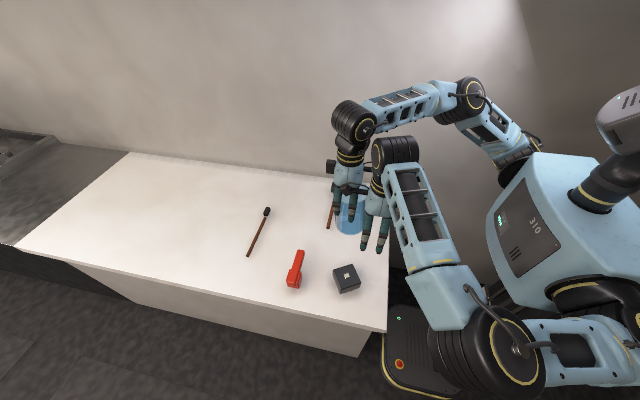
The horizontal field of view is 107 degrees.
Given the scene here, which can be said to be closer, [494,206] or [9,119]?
[494,206]

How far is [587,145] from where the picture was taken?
3.145 feet

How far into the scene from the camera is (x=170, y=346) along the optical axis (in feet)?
5.317

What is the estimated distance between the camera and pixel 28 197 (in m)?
1.329

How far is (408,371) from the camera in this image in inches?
51.39

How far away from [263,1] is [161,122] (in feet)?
2.991

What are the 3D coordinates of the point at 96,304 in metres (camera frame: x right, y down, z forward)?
(-1.717, 0.803, 1.819)

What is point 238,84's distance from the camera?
1.085 m

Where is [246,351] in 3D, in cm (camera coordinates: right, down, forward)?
(-49.4, 101.9, 159.3)

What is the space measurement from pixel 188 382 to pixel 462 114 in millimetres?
2004

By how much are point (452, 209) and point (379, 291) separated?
29.36 inches

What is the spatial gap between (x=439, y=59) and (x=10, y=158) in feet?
8.053

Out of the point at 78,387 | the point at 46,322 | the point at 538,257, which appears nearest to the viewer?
the point at 538,257

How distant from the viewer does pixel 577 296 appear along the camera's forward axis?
0.405 metres

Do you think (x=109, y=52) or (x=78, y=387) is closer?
(x=109, y=52)

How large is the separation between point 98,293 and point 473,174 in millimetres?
2726

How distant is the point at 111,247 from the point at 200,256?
43.6cm

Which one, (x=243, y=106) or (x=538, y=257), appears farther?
(x=243, y=106)

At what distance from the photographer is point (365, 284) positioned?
96.1 centimetres

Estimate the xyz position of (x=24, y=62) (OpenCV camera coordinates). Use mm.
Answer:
(-1559, -726, 1250)

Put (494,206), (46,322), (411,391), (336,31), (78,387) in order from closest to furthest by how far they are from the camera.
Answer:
(494,206), (336,31), (411,391), (78,387), (46,322)

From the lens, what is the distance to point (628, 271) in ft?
1.209

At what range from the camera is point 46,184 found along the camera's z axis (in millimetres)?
1399
